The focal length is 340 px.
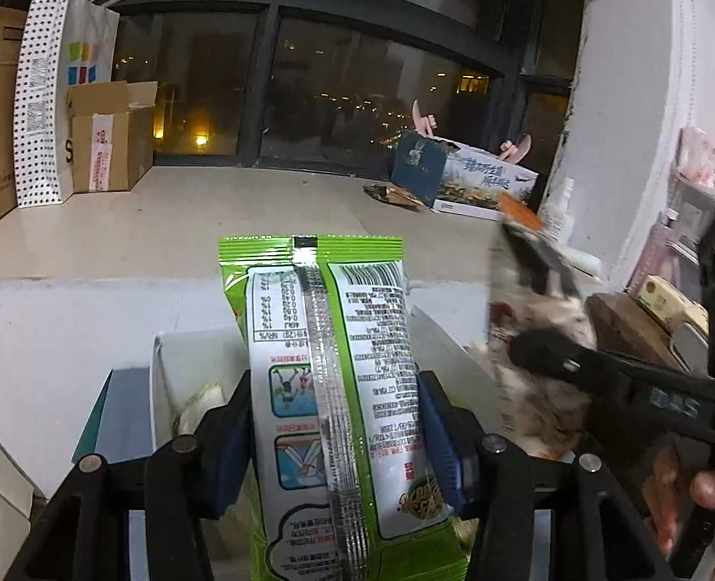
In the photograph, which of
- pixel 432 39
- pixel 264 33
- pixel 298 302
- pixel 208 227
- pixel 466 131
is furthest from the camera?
pixel 466 131

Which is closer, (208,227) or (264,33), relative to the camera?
(208,227)

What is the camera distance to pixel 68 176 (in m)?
0.430

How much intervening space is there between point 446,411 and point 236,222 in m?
0.447

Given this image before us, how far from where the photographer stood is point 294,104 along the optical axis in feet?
2.470

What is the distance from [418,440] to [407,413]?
10 millimetres

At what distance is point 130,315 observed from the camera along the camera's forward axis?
31.8cm

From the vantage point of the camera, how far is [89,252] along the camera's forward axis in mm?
322

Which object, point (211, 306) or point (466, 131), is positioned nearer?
point (211, 306)

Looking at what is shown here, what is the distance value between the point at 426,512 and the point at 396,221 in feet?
1.851

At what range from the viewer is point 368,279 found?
0.424 ft

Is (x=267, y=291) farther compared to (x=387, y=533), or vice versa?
(x=267, y=291)

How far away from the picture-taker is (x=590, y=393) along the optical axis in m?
0.128

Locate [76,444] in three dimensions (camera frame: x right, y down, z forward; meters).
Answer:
(-0.476, 0.267, 0.384)

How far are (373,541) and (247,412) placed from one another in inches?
2.40

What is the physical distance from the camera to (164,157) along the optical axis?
2.276 ft

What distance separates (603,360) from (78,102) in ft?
2.467

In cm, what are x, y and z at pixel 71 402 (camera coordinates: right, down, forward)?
(-41.4, 16.5, 34.3)

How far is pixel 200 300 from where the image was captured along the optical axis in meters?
0.339

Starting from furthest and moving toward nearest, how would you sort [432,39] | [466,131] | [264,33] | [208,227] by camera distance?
[466,131], [432,39], [264,33], [208,227]

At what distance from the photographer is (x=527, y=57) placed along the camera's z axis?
76.8 centimetres

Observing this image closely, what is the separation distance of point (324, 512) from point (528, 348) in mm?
129

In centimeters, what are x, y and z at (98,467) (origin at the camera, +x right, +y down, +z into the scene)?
(-7.0, 4.9, 6.3)
